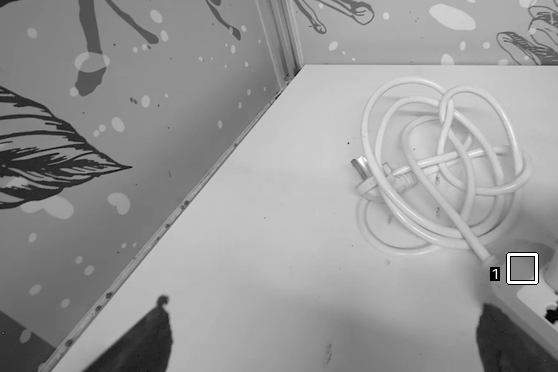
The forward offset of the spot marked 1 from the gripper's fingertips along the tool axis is 0.069 m.
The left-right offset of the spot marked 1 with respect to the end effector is 0.118 m right.
